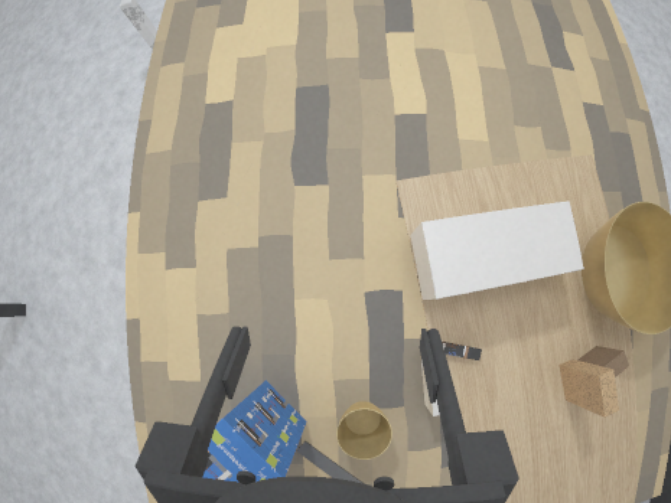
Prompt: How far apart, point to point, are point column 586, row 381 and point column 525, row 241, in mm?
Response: around 181 millimeters

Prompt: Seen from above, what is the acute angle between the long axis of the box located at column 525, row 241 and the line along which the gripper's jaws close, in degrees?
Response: around 11 degrees

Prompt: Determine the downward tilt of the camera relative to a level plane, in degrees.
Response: around 82 degrees

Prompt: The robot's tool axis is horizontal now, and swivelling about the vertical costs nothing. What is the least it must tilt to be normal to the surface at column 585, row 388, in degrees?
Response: around 0 degrees

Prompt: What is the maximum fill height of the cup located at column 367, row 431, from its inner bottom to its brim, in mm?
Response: around 59 millimeters

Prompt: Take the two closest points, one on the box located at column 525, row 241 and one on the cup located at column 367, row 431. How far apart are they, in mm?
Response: around 130 millimeters

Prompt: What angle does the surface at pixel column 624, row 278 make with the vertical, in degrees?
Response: around 90 degrees

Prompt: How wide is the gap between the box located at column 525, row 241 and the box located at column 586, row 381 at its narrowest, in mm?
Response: around 117 millimeters

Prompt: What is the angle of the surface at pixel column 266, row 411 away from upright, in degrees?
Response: around 0 degrees

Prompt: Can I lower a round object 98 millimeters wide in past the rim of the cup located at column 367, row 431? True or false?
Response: false

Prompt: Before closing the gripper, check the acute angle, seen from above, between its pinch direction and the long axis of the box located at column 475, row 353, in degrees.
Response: around 12 degrees

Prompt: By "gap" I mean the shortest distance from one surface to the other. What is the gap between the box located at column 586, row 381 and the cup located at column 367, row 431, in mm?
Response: around 232 millimeters

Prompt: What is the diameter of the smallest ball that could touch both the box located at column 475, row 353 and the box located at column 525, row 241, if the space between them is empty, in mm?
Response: around 52 millimeters

